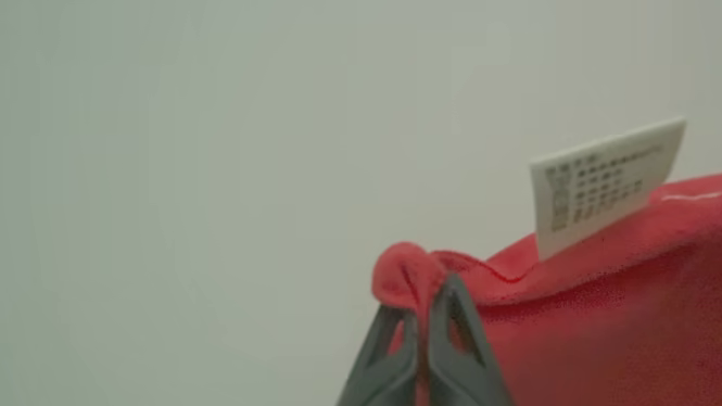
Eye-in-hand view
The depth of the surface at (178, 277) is 36 cm.
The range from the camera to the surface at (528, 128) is 39 cm.
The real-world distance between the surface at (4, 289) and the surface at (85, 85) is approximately 14 cm.
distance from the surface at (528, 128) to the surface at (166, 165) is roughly 25 cm
